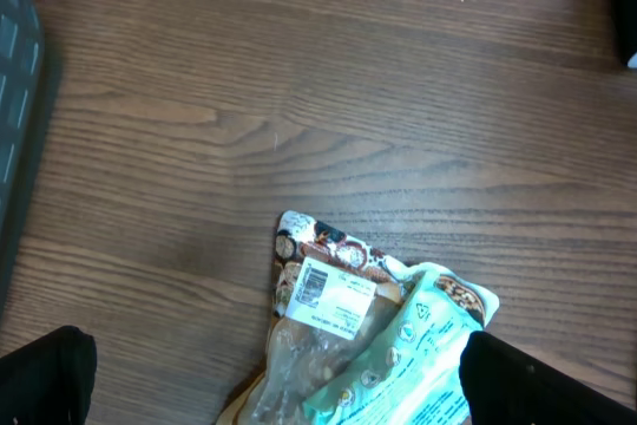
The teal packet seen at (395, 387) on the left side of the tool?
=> no
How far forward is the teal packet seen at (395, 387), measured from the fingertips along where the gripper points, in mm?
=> roughly 84 mm
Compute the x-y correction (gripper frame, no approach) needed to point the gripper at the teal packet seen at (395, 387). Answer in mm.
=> right 71 mm, then down 116 mm
